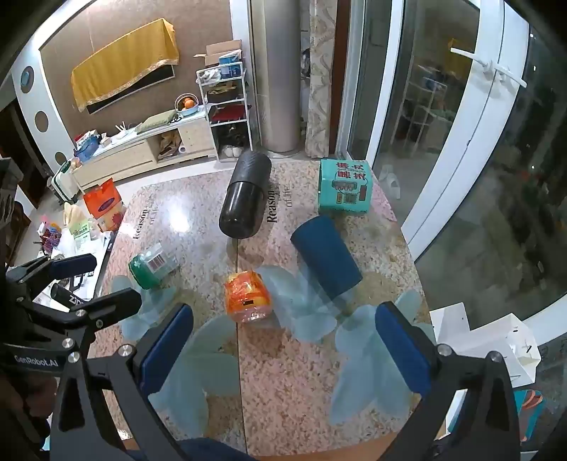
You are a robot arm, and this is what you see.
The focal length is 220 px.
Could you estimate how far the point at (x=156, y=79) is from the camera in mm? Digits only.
1262
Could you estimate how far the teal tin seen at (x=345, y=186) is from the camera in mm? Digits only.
353
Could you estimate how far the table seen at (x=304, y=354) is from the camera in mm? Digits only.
291
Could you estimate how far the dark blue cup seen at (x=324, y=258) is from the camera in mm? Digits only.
316
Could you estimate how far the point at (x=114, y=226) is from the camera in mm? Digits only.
760
